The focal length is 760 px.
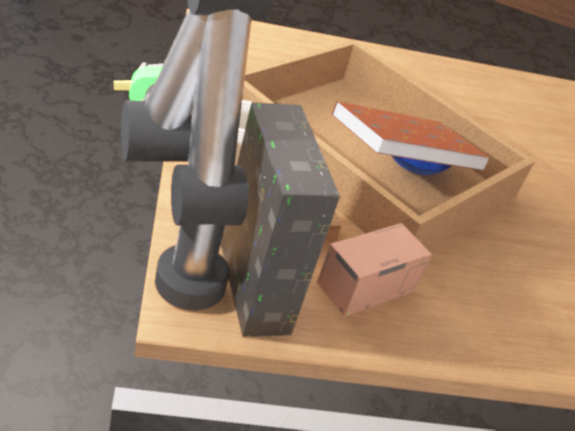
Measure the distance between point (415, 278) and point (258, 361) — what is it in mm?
247

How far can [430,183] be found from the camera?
1.217 meters

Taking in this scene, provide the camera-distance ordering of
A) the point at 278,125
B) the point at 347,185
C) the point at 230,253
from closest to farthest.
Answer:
1. the point at 278,125
2. the point at 230,253
3. the point at 347,185

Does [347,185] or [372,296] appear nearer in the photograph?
[372,296]

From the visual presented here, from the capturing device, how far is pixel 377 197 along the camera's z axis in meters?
1.050

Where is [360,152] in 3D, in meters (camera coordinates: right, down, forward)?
(0.119, -0.103, 1.240)

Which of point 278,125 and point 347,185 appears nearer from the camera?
point 278,125

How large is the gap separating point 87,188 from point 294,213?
1528mm

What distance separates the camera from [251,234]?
33.95 inches

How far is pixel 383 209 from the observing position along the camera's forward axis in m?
1.050

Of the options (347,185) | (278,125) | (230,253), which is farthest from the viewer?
(347,185)

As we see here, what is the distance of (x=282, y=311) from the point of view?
0.878 meters

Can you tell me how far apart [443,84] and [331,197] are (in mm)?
797

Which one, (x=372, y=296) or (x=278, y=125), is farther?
(x=372, y=296)

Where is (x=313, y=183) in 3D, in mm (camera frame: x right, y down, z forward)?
(26, -33, 778)

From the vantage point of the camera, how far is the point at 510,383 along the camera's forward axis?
935mm

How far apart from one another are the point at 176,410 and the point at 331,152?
1.896 ft

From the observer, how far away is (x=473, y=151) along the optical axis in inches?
45.89

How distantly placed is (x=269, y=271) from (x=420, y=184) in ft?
1.506

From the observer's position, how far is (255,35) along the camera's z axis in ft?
4.826

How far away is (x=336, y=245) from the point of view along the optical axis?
3.106 ft

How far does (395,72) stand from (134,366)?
36.18 inches

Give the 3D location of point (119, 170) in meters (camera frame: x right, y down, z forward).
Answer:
(-0.506, -0.137, 2.277)
